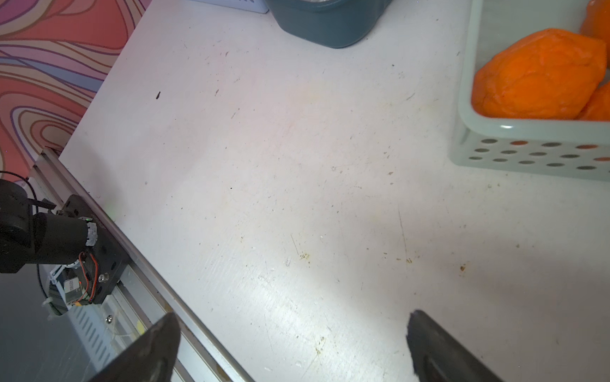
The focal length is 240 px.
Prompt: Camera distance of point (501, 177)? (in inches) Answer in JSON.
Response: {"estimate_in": 7.8}

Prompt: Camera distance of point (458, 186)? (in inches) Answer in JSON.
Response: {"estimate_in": 8.2}

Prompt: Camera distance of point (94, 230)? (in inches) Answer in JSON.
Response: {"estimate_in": 13.2}

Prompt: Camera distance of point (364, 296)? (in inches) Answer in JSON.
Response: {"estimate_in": 8.2}

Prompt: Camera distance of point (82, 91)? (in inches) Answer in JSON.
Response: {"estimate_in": 20.0}

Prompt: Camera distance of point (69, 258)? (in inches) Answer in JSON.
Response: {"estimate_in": 12.4}

